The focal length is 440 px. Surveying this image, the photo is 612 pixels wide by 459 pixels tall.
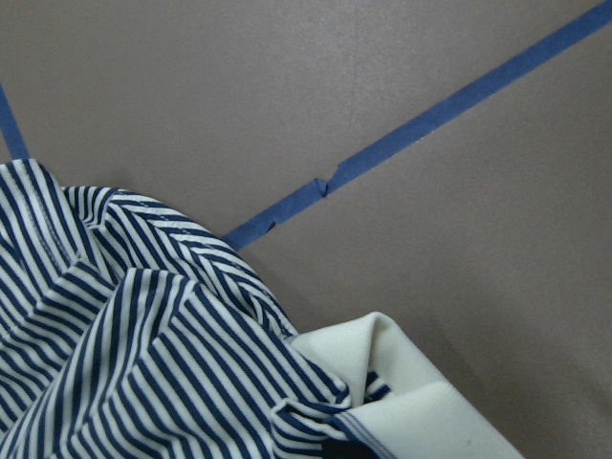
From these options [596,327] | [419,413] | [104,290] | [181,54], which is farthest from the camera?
[181,54]

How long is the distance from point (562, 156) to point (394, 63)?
84mm

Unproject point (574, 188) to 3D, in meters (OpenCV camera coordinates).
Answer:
(0.108, -0.016, 0.179)

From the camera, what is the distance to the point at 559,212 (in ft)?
0.58

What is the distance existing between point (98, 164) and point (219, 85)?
7.3 cm

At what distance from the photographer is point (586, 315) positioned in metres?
0.17

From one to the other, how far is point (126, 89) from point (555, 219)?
0.21m

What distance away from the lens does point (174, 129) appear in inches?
8.69

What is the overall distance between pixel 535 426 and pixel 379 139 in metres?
0.13

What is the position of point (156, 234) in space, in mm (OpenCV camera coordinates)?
(-69, 3, 202)

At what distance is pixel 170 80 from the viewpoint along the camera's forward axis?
0.747ft

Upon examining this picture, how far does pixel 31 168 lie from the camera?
200 mm

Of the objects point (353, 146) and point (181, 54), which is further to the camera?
point (181, 54)

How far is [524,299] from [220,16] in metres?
0.20

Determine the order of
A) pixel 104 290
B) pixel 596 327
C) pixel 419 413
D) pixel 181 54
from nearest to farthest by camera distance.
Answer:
pixel 419 413 → pixel 596 327 → pixel 104 290 → pixel 181 54

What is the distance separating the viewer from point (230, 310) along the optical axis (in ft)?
0.58

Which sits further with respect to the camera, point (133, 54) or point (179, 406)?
point (133, 54)

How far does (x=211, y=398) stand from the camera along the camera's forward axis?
17.1 cm

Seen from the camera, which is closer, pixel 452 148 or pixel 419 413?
pixel 419 413

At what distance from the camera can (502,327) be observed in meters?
0.17

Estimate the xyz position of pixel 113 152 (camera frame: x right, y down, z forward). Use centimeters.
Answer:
(-9.9, -3.8, 22.5)

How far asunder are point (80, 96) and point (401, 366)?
0.692ft

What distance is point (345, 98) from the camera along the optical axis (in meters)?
0.21
